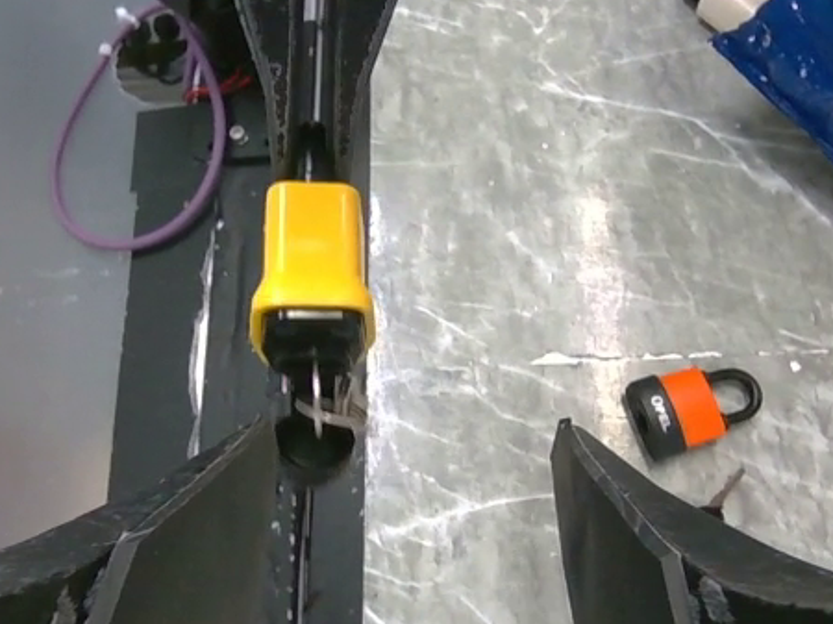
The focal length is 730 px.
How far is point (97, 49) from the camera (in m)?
0.540
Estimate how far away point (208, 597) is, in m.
0.111
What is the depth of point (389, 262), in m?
0.470
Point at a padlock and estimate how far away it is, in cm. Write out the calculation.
Pixel: (672, 408)
Opposite edges: (633, 425), (758, 384)
Span in pixels = √((758 - 633)² + (425 - 384)²) = 132 px
Actual span ≈ 7.7 cm
Depth = focal length · actual span / span in pixels = 730 · 7.7 / 132 = 42.6 cm
